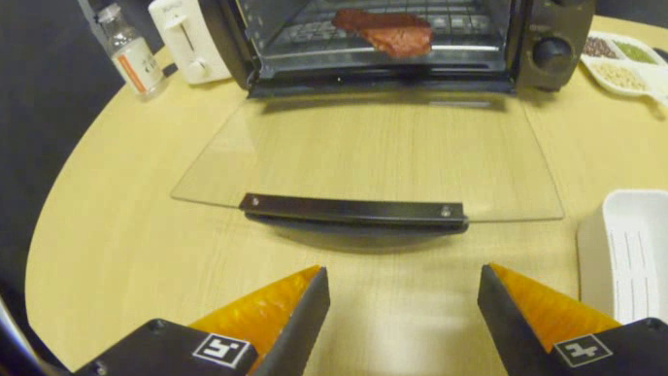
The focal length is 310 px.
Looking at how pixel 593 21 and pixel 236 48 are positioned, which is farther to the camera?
pixel 593 21

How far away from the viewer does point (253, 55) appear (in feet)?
0.977

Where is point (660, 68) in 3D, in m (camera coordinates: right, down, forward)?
(0.417, -0.168, 0.202)

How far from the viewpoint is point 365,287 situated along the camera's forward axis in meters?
0.190

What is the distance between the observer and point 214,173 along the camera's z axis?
29.3 cm

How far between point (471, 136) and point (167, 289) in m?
0.304

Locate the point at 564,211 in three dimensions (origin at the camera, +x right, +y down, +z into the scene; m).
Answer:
(0.160, 0.025, 0.178)

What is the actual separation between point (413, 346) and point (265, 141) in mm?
243

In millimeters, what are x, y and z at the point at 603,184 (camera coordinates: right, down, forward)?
(208, 4, 179)

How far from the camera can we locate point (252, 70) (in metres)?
0.311

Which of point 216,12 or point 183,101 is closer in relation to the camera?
point 216,12

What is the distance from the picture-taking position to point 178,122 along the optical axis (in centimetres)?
37.6

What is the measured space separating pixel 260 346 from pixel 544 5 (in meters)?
0.298

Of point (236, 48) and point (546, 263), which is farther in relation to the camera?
point (236, 48)

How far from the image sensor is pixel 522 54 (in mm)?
210

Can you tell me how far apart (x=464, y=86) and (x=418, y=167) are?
0.103m

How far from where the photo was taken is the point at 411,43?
9.28 inches

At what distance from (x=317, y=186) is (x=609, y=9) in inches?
27.57

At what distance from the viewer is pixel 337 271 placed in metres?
0.202

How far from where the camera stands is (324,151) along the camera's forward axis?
0.907 ft

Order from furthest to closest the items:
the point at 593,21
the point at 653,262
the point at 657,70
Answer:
the point at 593,21 > the point at 657,70 > the point at 653,262

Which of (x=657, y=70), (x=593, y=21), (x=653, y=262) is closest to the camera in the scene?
(x=653, y=262)

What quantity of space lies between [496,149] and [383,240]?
129 millimetres
